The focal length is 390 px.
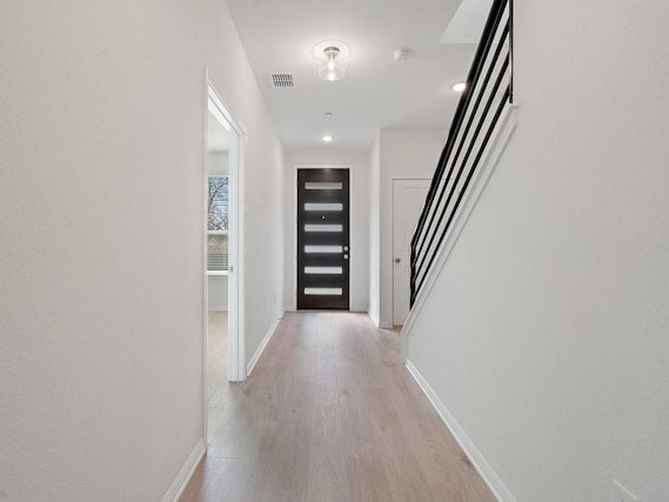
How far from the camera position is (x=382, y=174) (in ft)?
17.0

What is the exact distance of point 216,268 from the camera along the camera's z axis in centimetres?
652

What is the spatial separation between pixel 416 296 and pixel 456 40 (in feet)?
6.43

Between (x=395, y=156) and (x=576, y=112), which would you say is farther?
(x=395, y=156)

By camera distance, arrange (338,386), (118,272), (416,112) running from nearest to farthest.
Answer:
(118,272), (338,386), (416,112)

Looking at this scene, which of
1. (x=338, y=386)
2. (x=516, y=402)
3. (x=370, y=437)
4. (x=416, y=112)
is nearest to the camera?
(x=516, y=402)

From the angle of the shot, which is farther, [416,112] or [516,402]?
[416,112]

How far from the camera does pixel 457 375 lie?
2.29 metres

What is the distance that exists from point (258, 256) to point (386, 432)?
6.69 ft

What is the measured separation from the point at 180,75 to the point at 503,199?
151cm

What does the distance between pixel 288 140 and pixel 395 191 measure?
5.53ft

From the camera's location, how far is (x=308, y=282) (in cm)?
632

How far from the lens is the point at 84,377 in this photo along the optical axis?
39.2 inches

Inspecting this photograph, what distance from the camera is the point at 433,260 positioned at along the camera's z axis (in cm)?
284

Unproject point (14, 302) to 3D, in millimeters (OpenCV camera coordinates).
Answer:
(-639, 103, 768)

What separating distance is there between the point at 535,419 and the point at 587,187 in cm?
84

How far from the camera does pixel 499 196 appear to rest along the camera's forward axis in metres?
1.81

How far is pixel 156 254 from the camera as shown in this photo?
1.45m

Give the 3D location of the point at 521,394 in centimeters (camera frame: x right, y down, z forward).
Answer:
(73, 56, 157)

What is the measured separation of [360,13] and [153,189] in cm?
191

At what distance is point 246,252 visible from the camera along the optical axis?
319 cm

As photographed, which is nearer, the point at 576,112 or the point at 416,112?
the point at 576,112

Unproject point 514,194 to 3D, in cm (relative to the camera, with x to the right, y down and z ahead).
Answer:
(75, -23, 167)
